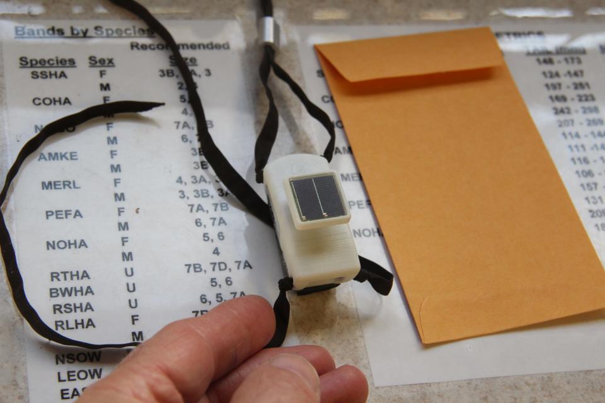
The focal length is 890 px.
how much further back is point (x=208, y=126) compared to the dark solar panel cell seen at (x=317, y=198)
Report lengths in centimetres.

About 4.4 cm

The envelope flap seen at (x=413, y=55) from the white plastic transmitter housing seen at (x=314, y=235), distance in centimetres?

About 9.7 cm

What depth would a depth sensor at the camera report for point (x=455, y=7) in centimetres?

About 35.7 cm

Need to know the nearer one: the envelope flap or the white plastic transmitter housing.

The white plastic transmitter housing

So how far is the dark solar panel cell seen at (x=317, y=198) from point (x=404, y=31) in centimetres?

About 10.8 cm

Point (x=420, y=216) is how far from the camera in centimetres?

About 30.5 cm

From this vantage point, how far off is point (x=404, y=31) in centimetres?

About 34.6 cm

